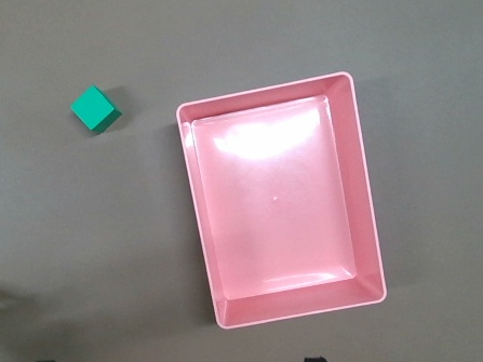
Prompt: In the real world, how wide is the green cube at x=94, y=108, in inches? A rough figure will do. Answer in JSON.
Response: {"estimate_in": 2}

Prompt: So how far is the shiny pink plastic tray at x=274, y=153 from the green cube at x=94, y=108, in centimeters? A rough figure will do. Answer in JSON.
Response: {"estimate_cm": 28}

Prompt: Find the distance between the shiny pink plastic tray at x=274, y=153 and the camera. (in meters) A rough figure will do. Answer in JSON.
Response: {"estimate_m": 0.66}

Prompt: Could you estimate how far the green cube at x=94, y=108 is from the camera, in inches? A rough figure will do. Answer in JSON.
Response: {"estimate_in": 24}

